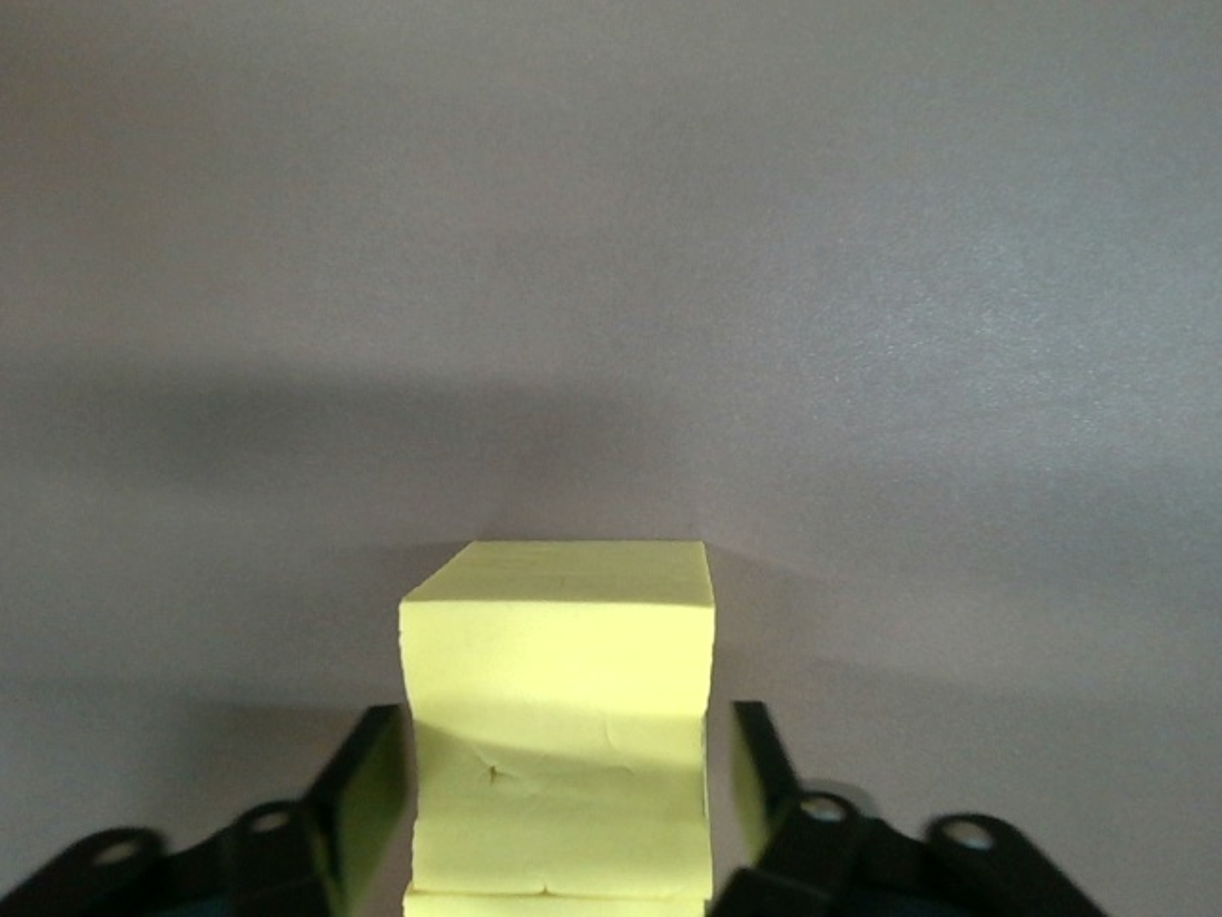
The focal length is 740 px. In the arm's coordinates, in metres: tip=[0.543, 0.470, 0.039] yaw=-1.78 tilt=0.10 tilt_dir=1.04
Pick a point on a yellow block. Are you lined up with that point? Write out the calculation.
Yellow block: at (558, 650)
Spot straight below the gripper: (567, 730)
Error right in the image ≈ 0.003 m
Error up in the image ≈ 0.027 m
Image right, in the arm's axes = (cos(yaw), sin(yaw)) = (cos(-1.78), sin(-1.78)) = (-0.208, -0.978)
Image up, in the arm's axes = (-sin(yaw), cos(yaw)) = (0.978, -0.208)
Move = error right × image right + error up × image up = 0.003 × (-0.208, -0.978) + 0.027 × (0.978, -0.208) = (0.026, -0.009) m
Goal = tip + move = (0.543, 0.470) + (0.026, -0.009) = (0.569, 0.461) m
Distance to move = √(0.026² + (-0.009)²) = 0.028 m
Lined up (within 0.02 m)? 0.028 ≥ 0.02, so no
